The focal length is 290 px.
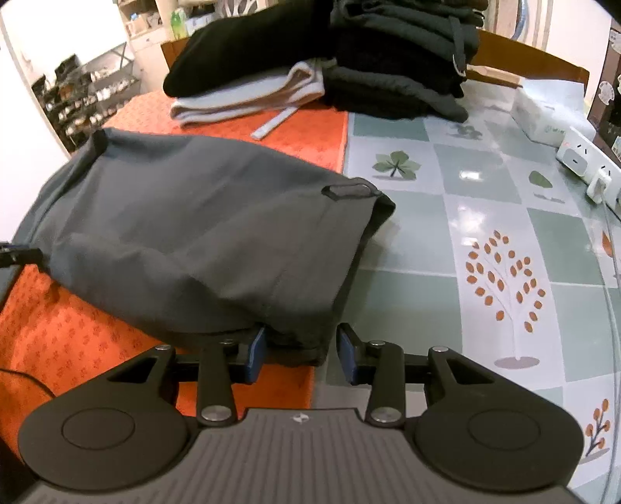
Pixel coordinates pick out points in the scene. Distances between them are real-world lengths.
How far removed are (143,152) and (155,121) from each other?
15.5 centimetres

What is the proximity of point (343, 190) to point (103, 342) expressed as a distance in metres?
0.250

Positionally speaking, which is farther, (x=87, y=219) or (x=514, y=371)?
(x=87, y=219)

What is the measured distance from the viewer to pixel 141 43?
1.793 metres

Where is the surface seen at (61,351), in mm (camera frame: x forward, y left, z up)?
(215, 255, -95)

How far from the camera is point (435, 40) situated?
257mm

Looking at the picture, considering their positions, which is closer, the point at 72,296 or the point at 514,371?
the point at 514,371

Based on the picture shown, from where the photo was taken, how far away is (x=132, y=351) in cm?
21.1

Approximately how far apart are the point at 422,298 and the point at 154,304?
19.3cm

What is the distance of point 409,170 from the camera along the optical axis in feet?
0.964

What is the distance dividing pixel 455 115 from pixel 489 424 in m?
0.419

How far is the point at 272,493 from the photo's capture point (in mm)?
36

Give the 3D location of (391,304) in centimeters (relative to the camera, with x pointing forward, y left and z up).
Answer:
(21.4, -6.8, -3.2)

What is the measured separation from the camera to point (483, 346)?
184 millimetres

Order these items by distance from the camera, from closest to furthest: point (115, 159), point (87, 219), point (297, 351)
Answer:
point (297, 351) → point (87, 219) → point (115, 159)

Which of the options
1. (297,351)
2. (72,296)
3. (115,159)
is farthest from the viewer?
(115,159)

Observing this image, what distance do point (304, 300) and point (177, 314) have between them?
0.076 m

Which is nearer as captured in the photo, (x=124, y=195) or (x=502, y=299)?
(x=502, y=299)

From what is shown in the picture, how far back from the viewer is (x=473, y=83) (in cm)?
43.5

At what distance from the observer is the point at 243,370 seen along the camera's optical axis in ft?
0.292

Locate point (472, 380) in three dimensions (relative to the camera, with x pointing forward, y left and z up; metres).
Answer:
(0.070, -0.050, -0.035)

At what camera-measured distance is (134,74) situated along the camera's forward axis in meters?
2.043

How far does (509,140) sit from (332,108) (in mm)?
272
